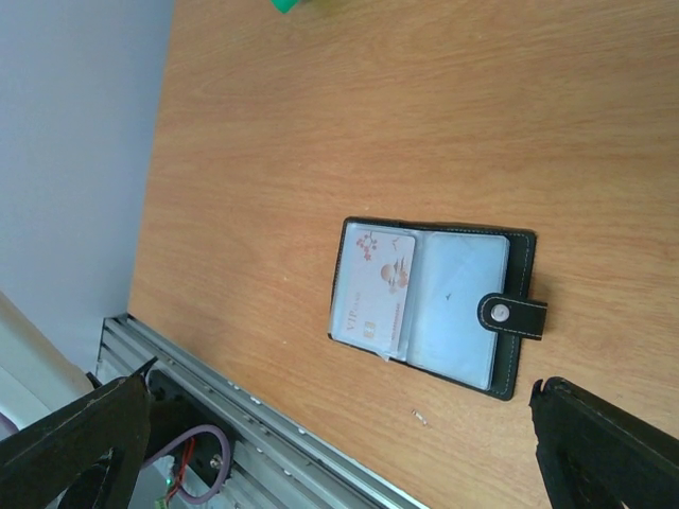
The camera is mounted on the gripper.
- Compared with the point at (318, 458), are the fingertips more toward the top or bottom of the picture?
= Top
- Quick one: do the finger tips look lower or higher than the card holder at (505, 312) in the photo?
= Lower
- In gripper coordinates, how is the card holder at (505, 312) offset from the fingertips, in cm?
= right 9, down 6, forward 12
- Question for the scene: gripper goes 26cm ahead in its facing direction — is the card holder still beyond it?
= No
